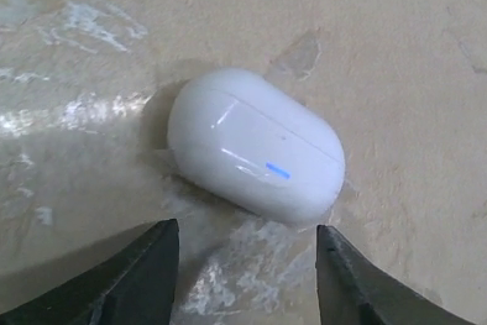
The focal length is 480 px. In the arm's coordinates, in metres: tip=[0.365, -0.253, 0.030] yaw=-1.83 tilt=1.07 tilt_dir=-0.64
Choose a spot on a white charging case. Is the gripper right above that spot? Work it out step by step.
White charging case: at (244, 142)
Where the gripper would land: (216, 230)
Error right in the image ≈ -0.005 m (measured in the arm's xy plane; from this camera angle, the point appears right of the landing spot)
Error up in the image ≈ 0.027 m
Image right, in the arm's axes = (cos(yaw), sin(yaw)) = (cos(-1.83), sin(-1.83)) = (-0.256, -0.967)
Image up, in the arm's axes = (-sin(yaw), cos(yaw)) = (0.967, -0.256)
Move = error right · image right + error up · image up = -0.005 · (-0.256, -0.967) + 0.027 · (0.967, -0.256) = (0.027, -0.002) m
Goal = tip + move = (0.365, -0.253) + (0.027, -0.002) = (0.392, -0.255) m
Length of the move = √(0.027² + (-0.002)²) = 0.027 m
Lined up (within 0.02 m)? 0.027 ≥ 0.02, so no
